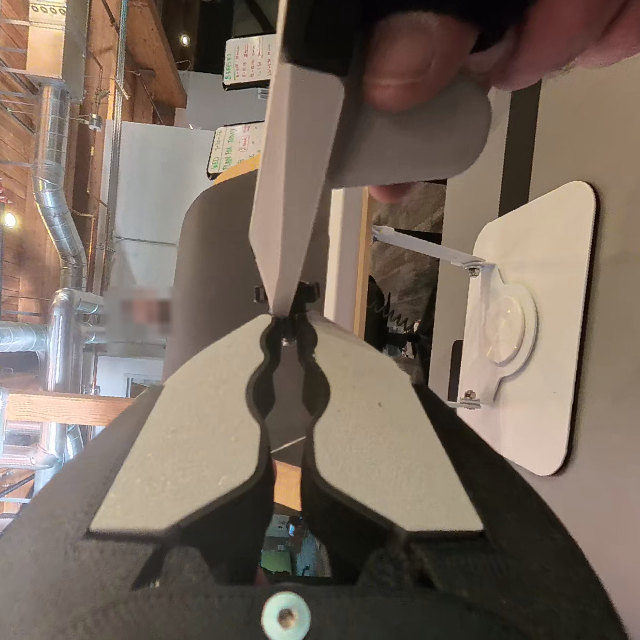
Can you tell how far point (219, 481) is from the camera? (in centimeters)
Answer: 6.7 centimeters
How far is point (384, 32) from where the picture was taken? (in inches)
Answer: 3.6 inches
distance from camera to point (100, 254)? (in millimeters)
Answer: 4207 millimeters
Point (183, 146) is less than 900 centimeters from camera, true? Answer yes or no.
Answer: yes
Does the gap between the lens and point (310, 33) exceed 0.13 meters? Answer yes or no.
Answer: no
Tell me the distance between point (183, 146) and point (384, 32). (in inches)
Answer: 204.0 inches
